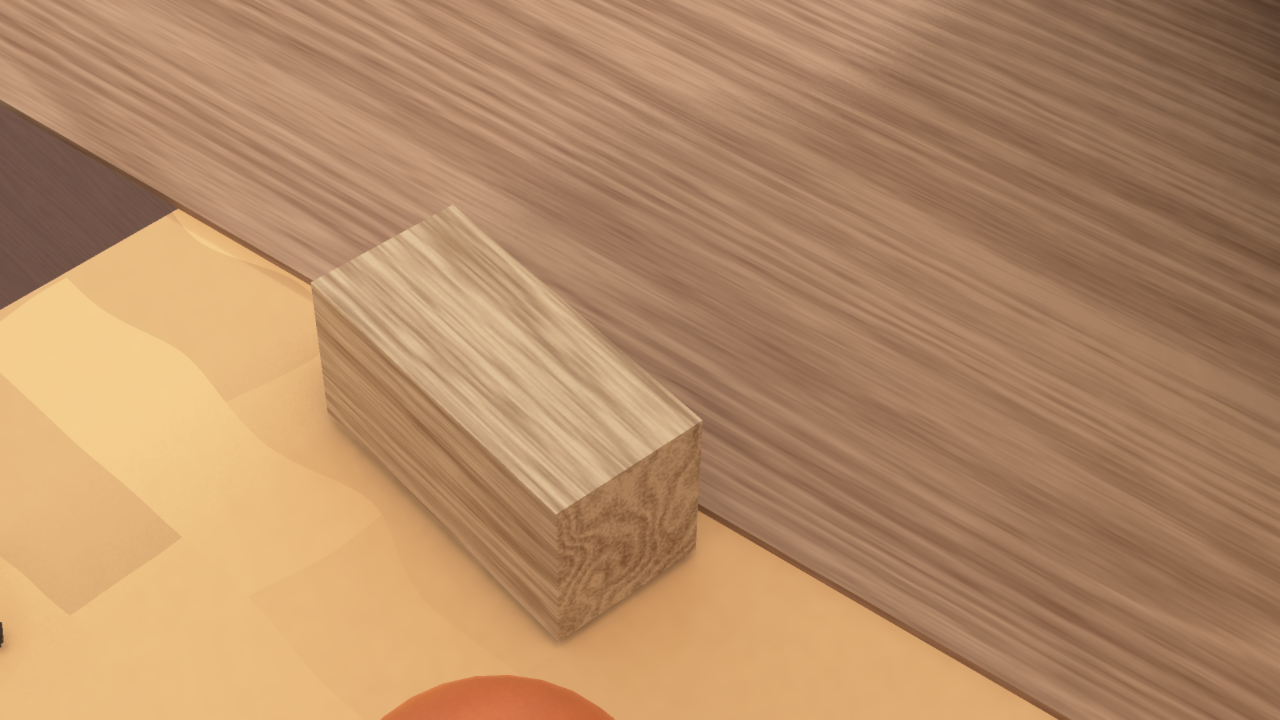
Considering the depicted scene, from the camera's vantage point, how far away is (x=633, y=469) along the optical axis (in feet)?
1.295

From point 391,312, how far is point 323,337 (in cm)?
2.0

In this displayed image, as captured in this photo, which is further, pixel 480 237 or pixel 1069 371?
pixel 1069 371

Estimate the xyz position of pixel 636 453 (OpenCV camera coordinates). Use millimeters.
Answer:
(-1, 16, 395)

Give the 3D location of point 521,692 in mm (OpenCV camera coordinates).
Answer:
(-18, 51, 345)

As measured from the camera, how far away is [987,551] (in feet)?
1.407

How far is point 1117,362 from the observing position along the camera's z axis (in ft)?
1.519

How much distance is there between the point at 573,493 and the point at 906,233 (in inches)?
5.17

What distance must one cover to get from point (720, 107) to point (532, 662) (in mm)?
159

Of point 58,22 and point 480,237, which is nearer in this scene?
point 480,237

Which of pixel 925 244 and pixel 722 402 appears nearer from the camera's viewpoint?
pixel 722 402

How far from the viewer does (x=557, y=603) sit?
1.327 ft

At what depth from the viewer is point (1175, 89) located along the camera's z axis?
52.3 centimetres

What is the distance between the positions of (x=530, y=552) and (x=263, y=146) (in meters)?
0.146

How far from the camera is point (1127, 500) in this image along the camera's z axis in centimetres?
43.8

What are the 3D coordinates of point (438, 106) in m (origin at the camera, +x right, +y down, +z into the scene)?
(-0.046, -0.058, 0.515)

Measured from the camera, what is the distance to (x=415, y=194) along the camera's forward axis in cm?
49.5

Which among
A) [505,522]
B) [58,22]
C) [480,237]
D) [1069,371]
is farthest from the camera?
[58,22]

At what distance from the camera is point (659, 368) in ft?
1.509

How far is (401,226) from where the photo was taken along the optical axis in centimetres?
48.8

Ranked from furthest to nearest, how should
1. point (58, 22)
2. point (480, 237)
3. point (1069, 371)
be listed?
point (58, 22)
point (1069, 371)
point (480, 237)

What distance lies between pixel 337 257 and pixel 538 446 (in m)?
0.104

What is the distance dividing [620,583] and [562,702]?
72 mm
